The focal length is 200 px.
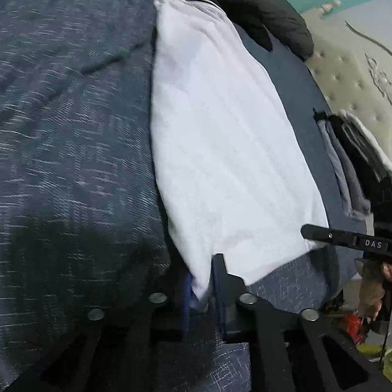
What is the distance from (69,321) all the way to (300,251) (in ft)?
0.75

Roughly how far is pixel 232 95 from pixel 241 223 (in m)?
0.13

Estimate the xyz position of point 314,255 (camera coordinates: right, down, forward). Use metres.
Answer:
(0.167, 0.082, 0.246)

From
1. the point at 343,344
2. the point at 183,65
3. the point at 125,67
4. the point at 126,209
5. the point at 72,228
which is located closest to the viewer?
the point at 343,344

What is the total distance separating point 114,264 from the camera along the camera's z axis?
91 millimetres

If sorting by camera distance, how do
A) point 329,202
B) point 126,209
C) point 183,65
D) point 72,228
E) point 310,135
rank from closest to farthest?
1. point 72,228
2. point 126,209
3. point 183,65
4. point 329,202
5. point 310,135

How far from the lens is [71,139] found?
0.09 metres

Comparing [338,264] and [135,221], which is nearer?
[135,221]

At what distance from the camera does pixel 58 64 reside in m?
0.09

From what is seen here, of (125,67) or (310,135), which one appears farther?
(310,135)

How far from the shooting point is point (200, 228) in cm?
12.4

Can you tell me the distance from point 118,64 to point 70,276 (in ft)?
0.49

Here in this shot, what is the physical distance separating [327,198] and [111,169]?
1.410 feet

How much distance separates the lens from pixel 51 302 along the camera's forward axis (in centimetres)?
6.4

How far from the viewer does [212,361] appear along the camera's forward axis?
102 mm

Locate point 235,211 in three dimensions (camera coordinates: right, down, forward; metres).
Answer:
(0.030, 0.012, 0.151)

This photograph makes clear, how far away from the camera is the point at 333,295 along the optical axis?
0.28 meters

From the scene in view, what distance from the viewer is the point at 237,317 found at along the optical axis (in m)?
0.07

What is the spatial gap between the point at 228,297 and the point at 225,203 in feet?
0.26

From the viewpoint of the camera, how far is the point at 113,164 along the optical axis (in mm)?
107

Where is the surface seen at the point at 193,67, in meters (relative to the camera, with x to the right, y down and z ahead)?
(-0.003, -0.122, 0.167)

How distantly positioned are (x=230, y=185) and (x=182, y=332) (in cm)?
11.4

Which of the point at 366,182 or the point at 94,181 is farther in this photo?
the point at 366,182
